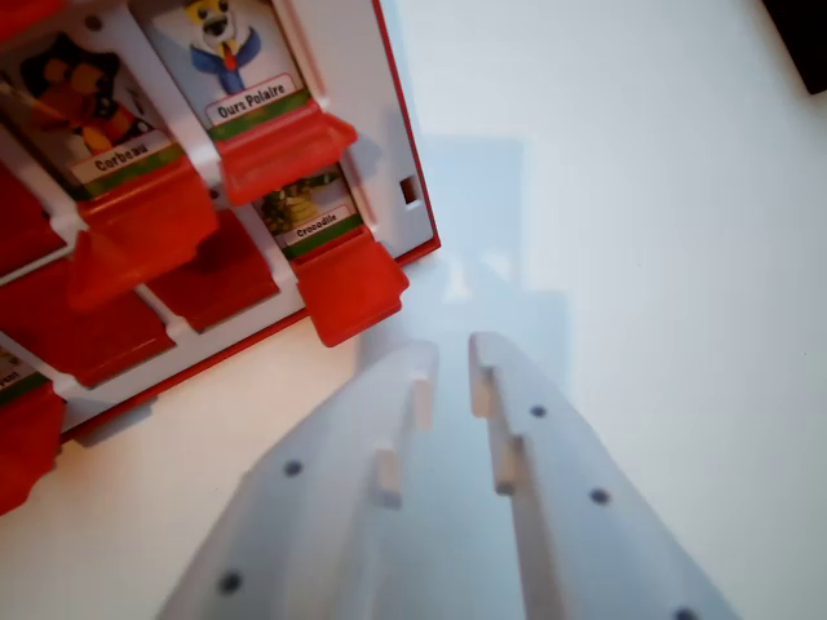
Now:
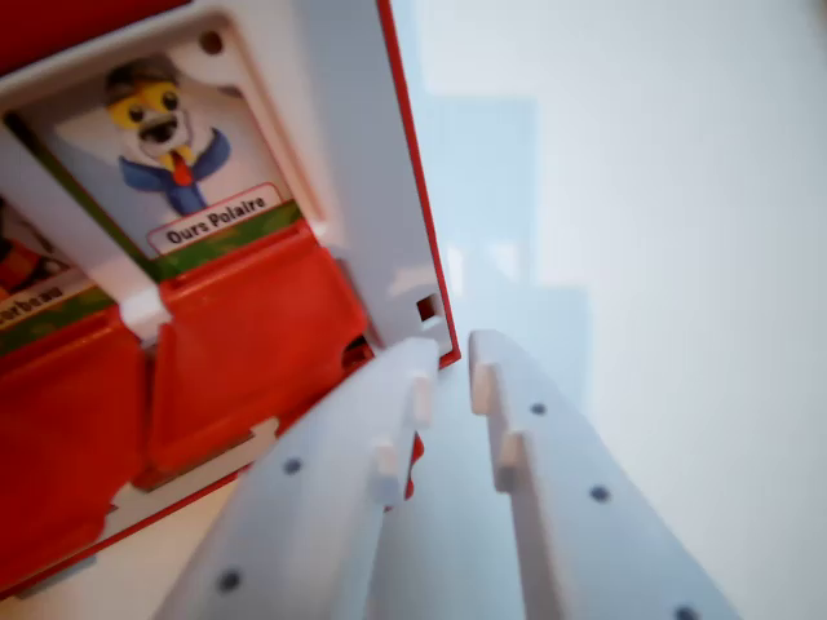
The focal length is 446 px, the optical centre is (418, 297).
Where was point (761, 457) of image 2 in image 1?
[703, 337]
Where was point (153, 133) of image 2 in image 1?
[212, 28]
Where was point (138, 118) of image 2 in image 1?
[203, 16]
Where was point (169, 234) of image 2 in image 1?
[220, 109]
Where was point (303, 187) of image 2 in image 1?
[311, 70]
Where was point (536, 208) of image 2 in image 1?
[500, 131]
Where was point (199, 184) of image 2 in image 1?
[240, 70]
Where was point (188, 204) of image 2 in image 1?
[232, 86]
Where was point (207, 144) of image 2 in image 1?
[246, 38]
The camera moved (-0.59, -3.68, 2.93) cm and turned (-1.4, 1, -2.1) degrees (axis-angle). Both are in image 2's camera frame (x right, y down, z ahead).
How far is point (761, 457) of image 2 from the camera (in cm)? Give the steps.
Same point in image 1: (703, 337)
Lens distortion: small
Corrected for the turn = (703, 337) rotated by (1.4, -1, 2.1) degrees = (690, 336)
Disparity in y = 336 - 457 = -121 px
Pixels from centre = 336 - 297 = 39 px
Depth = (focal length · move down - pixels from centre · move ahead) / disparity = (446 · (-3.68) - 39 · 2.93) / (-121) = (-1641.28 - 114.27) / (-121) = -1755.55 / (-121) = 14.5 cm
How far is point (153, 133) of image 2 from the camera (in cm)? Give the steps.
Same point in image 1: (212, 28)
Lens distortion: small
Corrected for the turn = (212, 28) rotated by (1.4, -1, 2.1) degrees = (210, 3)
Disparity in y = 3 - 133 = -130 px
Pixels from centre = 3 - 297 = -294 px
Depth = (focal length · move down - pixels from centre · move ahead) / disparity = (446 · (-3.68) - (-294) · 2.93) / (-130) = (-1641.28 - (-861.42)) / (-130) = -779.86 / (-130) = 6.0 cm
